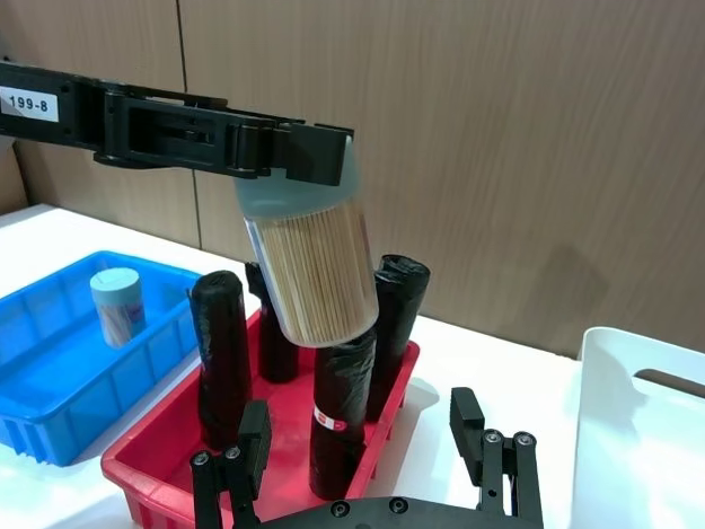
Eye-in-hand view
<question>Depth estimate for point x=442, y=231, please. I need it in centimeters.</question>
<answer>56.6cm.</answer>
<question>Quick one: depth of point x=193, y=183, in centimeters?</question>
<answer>69.4cm.</answer>
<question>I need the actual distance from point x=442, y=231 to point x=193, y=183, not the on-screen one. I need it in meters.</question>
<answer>0.395m.</answer>
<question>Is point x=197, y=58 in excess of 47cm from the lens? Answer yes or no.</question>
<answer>Yes.</answer>
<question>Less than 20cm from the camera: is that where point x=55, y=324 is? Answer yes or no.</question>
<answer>No.</answer>
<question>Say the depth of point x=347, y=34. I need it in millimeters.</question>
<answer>513mm.</answer>
